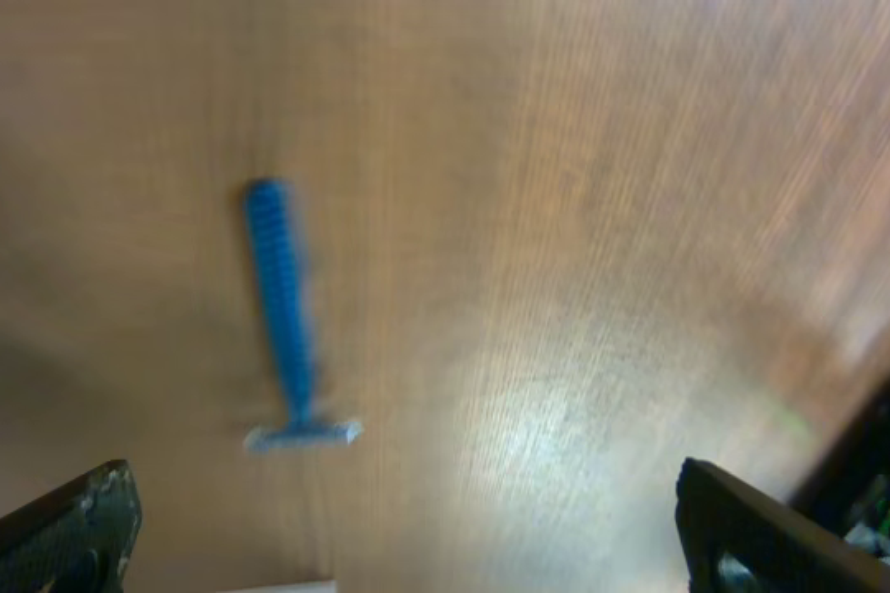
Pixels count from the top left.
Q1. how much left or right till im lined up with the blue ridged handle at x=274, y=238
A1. left 4.1 centimeters

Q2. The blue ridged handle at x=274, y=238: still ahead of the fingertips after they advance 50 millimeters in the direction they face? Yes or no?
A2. yes

